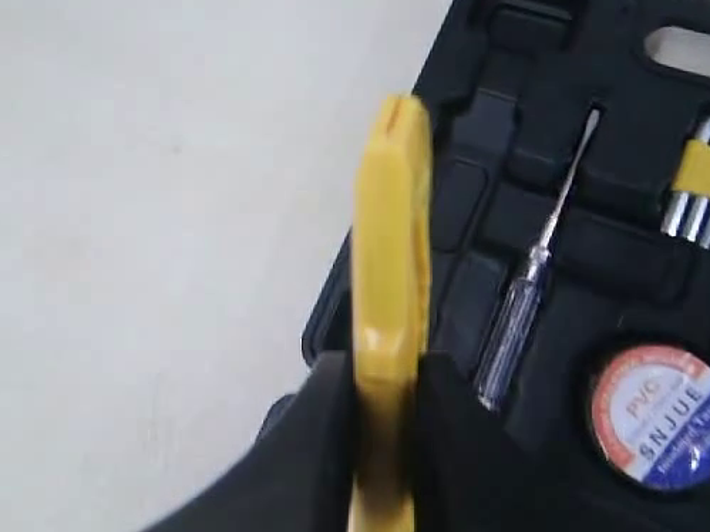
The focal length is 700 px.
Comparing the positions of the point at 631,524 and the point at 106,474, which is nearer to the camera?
the point at 631,524

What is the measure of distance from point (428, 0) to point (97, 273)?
0.22 metres

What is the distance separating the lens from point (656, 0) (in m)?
0.31

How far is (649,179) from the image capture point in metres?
0.29

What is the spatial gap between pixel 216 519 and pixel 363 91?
0.31m

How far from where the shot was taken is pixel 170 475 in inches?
12.82

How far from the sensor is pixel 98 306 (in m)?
0.36

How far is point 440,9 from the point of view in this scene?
356mm

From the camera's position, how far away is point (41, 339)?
1.183 ft

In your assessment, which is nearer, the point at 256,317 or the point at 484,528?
the point at 484,528

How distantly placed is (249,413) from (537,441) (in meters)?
0.13

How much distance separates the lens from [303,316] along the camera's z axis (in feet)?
1.08

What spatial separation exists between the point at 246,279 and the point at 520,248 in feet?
0.43

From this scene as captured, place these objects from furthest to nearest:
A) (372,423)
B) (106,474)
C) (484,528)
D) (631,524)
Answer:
(106,474) > (631,524) > (372,423) > (484,528)

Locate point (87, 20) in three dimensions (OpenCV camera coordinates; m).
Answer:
(-0.156, -0.143, 0.407)

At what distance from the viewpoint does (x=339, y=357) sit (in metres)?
0.11

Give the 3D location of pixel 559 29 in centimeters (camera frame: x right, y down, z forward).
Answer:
(9.7, -11.2, 32.7)
